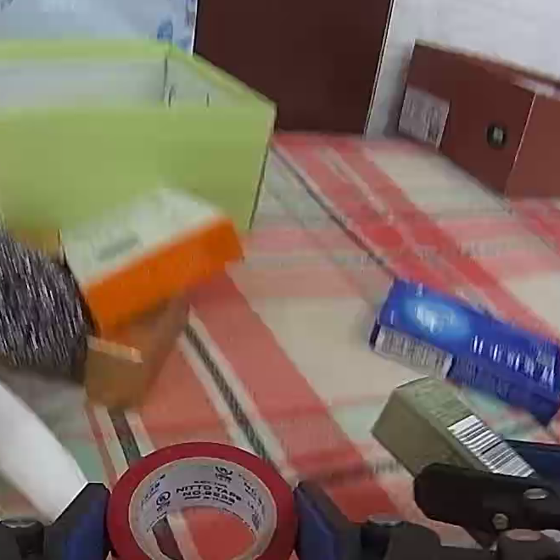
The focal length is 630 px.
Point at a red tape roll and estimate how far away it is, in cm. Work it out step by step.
Pixel: (190, 473)
Endpoints: (113, 552), (296, 518)
Apparent span = √((296 - 113)² + (552 - 518)²) = 186 px
Actual span ≈ 3.9 cm
Depth = focal length × actual span / apparent span = 630 × 3.9 / 186 = 13.2 cm
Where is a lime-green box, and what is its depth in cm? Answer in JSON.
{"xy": [81, 126], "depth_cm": 29.3}
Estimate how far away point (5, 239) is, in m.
0.211
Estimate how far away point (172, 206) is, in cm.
28.2
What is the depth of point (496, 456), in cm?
18.5
